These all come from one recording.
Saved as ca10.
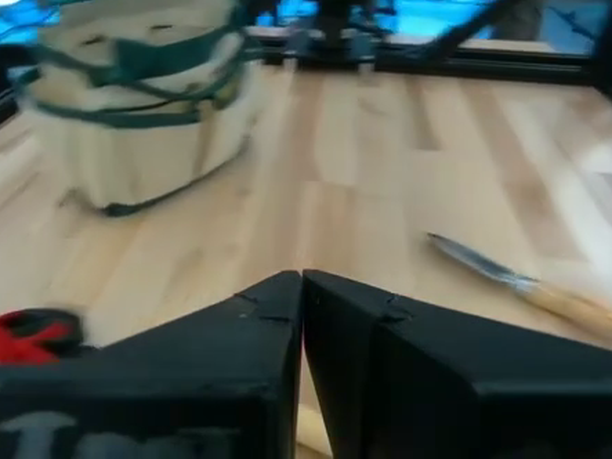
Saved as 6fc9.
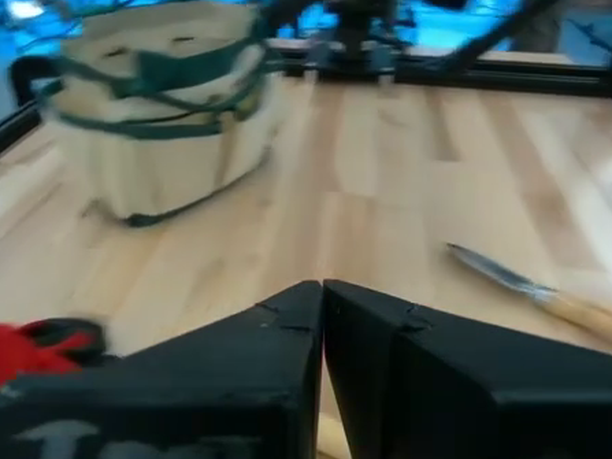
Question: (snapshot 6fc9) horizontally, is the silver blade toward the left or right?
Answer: right

